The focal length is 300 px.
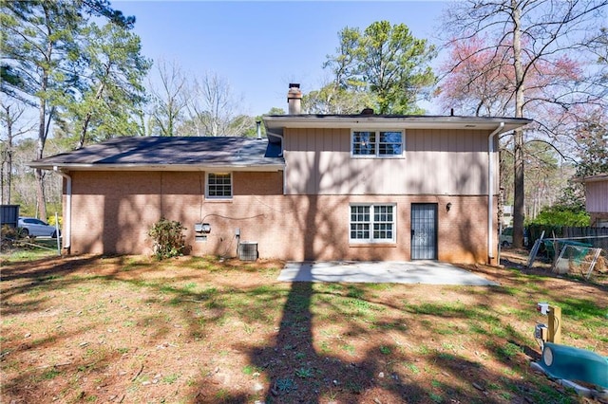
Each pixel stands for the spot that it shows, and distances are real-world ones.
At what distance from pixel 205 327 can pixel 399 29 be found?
23373mm

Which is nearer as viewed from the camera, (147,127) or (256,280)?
(256,280)

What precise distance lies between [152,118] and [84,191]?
16340 millimetres

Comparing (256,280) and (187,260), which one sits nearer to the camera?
(256,280)

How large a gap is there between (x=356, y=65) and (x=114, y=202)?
20179 mm

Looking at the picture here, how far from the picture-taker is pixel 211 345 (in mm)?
3959

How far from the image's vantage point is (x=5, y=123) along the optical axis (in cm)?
2295

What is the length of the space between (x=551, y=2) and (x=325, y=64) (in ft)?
49.6

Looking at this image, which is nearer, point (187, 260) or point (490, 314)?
point (490, 314)

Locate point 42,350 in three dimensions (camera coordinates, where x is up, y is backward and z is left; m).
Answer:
(-1.88, -3.73, 3.30)

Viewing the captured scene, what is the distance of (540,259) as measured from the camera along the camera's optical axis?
1122 centimetres

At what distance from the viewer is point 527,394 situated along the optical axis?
3238 millimetres

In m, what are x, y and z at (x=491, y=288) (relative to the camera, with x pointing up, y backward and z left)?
(-2.06, -7.00, -4.44)

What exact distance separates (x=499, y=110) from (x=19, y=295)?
22.6m

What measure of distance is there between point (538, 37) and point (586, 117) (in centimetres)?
466

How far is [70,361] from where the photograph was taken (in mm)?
3479

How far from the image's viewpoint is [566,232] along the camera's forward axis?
1128 centimetres

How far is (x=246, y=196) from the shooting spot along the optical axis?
32.6 feet

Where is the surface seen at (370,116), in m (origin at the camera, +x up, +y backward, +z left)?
(2.91, -10.00, -2.26)

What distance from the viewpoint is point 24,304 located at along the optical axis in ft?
17.5

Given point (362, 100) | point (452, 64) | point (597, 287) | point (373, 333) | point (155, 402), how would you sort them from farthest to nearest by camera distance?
point (362, 100), point (452, 64), point (597, 287), point (373, 333), point (155, 402)

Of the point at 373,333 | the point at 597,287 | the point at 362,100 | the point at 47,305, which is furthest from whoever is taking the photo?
the point at 362,100

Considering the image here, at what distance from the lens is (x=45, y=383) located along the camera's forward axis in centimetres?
306
